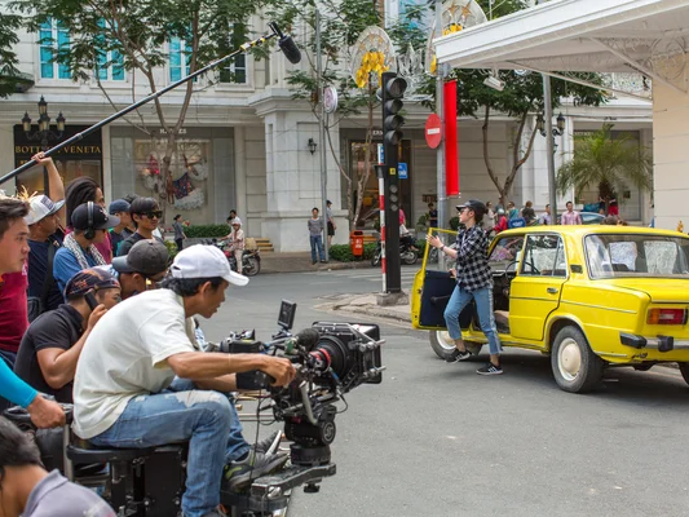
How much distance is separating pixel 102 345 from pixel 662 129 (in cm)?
1400

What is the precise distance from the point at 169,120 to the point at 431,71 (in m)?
16.9

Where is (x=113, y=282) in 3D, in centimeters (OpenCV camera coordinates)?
(-117, 12, 480)

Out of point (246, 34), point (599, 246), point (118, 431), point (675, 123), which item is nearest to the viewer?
point (118, 431)

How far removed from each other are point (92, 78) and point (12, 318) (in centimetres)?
3012

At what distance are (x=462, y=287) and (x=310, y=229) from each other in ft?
63.3

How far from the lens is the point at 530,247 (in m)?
10.1

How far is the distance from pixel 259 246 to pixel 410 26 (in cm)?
931

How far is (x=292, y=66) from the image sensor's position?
107 ft

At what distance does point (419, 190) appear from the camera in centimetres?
3897

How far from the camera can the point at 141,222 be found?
759 cm

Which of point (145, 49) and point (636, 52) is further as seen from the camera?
point (145, 49)

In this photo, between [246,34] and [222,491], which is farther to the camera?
[246,34]

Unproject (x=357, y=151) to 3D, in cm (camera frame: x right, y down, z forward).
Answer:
(52, -427, 3784)

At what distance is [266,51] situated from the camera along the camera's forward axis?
92.6 ft

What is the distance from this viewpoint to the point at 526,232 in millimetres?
10225

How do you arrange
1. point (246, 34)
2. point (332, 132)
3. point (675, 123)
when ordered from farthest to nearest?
point (332, 132)
point (246, 34)
point (675, 123)

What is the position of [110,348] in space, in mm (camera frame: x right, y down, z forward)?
(-1018, 391, 4119)

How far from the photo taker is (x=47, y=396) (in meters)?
4.42

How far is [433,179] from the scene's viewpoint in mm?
39156

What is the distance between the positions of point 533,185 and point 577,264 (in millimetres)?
29193

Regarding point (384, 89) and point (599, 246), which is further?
point (384, 89)

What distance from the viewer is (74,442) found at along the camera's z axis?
14.0 ft
